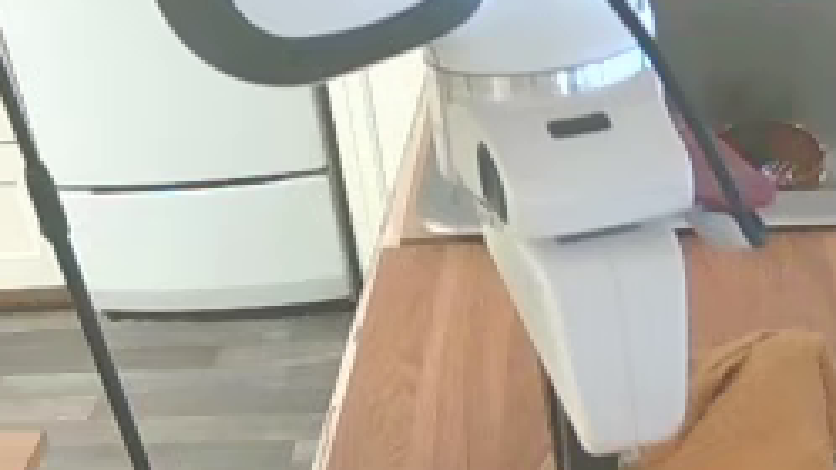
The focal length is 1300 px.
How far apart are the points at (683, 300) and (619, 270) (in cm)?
2.4
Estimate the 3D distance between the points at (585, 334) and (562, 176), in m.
0.05
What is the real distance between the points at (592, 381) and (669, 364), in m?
0.03
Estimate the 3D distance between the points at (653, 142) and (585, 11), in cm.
5.3
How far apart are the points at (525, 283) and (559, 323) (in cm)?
8.8
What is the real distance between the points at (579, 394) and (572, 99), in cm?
10.3
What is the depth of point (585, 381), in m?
0.43
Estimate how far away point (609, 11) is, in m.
0.45
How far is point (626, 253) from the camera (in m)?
0.43
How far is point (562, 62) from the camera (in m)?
0.45
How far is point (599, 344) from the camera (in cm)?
43.1
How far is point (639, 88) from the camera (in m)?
0.46
